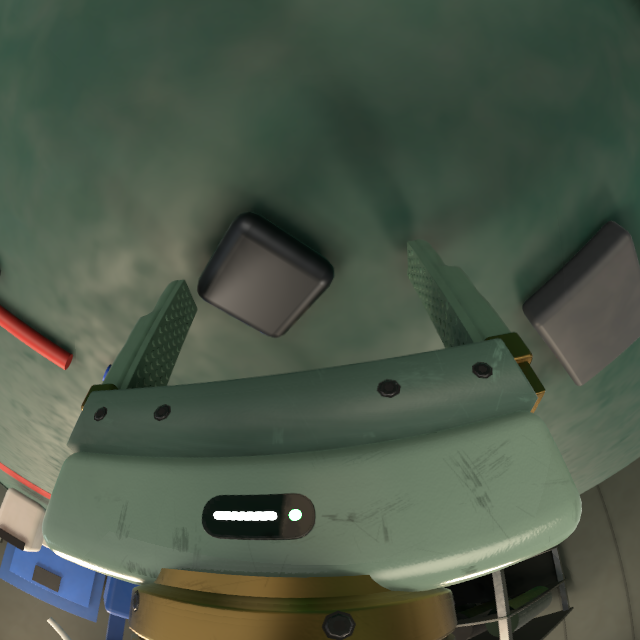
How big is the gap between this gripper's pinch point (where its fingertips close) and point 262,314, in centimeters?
2.8

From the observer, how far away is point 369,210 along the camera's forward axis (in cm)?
14.2

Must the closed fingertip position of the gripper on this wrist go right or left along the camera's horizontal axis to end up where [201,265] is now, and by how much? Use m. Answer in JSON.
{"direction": "left", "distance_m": 0.053}

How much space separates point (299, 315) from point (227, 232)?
0.06m

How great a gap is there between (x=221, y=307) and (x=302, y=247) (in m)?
0.05

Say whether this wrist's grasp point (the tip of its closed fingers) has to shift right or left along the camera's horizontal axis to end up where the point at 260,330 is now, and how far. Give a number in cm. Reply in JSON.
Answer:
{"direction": "left", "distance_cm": 2.1}

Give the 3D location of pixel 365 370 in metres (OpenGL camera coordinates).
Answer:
(0.010, -0.011, -0.065)

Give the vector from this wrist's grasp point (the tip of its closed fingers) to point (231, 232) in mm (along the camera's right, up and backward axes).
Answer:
(-28, 18, 16)

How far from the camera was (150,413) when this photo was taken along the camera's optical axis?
63mm

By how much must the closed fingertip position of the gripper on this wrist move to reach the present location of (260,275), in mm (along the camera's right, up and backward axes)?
(-16, -1, 5)

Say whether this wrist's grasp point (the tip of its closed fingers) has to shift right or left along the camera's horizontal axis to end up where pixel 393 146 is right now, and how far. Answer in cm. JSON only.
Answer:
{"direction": "right", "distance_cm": 4.5}

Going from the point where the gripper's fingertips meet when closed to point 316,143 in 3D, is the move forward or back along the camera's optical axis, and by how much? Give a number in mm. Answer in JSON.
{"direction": "back", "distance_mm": 28}

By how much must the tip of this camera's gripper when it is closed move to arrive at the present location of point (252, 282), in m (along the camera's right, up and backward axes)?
(-0.021, -0.004, 0.002)

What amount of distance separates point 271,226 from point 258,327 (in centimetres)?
5.7

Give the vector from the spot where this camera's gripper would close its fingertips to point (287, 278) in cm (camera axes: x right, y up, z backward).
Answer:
(-0.3, -0.2, 0.4)

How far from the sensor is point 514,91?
0.10m

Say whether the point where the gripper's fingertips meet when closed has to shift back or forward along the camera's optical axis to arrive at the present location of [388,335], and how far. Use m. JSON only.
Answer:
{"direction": "forward", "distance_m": 0.042}

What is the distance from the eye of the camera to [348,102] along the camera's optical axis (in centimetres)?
11.0

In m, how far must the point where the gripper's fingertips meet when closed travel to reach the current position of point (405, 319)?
0.07

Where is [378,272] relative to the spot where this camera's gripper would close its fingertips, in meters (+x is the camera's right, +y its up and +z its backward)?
(0.044, 0.004, -0.013)
